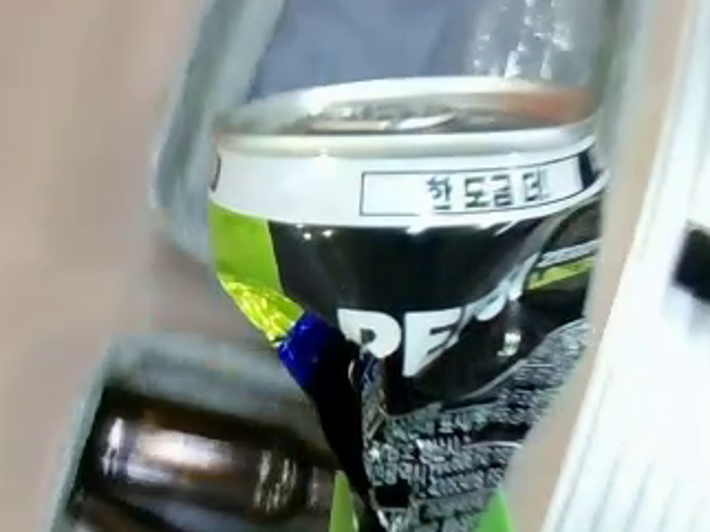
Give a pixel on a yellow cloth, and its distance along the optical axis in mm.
The camera can't see the yellow cloth from here.
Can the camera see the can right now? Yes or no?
Yes
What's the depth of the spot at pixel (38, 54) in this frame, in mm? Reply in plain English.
The distance between the lens and the spot at pixel (38, 54) is 461 mm.
